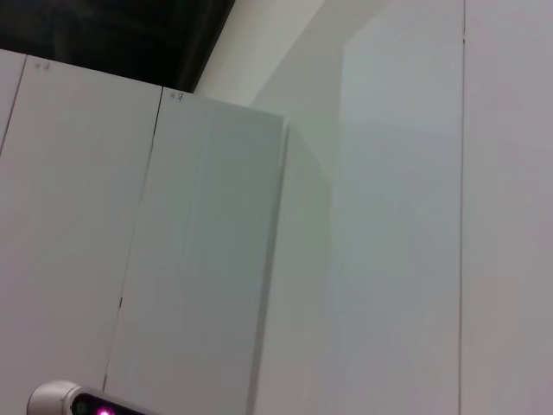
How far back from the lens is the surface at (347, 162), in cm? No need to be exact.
Close to 104 centimetres.
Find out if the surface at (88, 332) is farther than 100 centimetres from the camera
Yes
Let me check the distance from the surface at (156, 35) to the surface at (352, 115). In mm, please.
It's about 2668 millimetres.
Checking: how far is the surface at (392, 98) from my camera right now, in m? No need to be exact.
0.92 metres or so.
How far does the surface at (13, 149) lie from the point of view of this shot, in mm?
Estimated at 1356 millimetres.
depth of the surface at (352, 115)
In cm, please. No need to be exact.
It's about 105 centimetres away.
